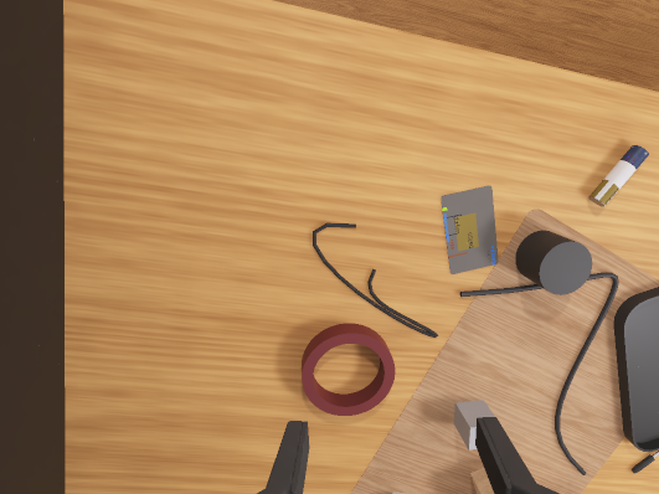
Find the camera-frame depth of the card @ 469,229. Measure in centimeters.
44.8 centimeters.
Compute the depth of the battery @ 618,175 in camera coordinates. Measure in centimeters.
43.1 centimeters.
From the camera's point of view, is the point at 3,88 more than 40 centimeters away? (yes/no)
No.
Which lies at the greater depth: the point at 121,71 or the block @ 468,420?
The block @ 468,420.
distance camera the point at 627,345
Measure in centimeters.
48.5 centimeters.
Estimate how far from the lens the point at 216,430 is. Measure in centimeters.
48.6 centimeters.
